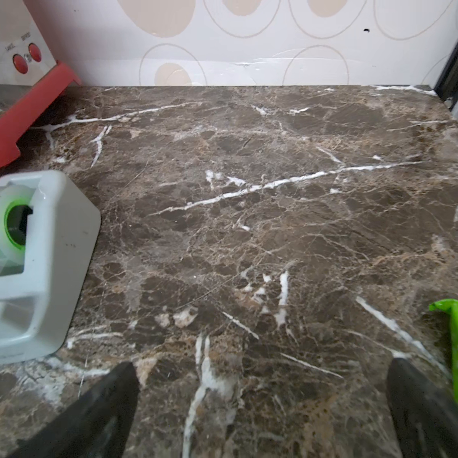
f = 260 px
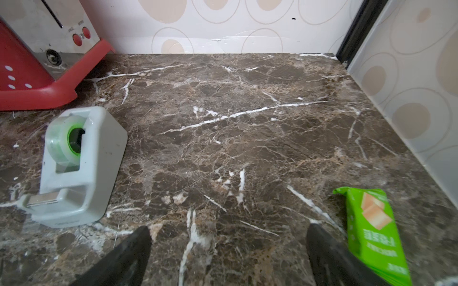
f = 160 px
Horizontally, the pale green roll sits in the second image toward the left.
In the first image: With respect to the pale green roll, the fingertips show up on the right side of the frame.
